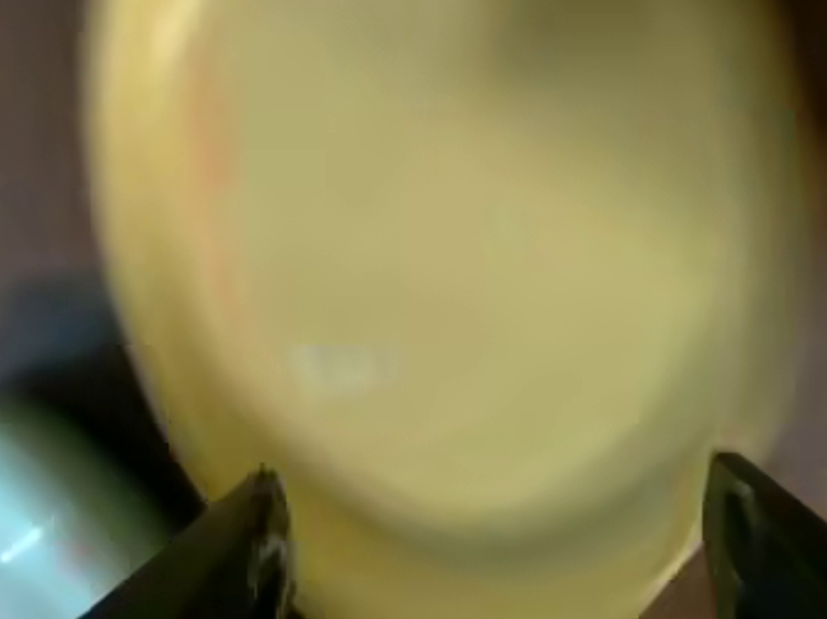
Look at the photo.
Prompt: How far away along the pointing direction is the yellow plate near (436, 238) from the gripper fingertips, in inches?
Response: I'd say 3.9 in.

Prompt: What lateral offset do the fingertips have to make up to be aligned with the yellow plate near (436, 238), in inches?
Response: Roughly 0.4 in left for the yellow plate near (436, 238).

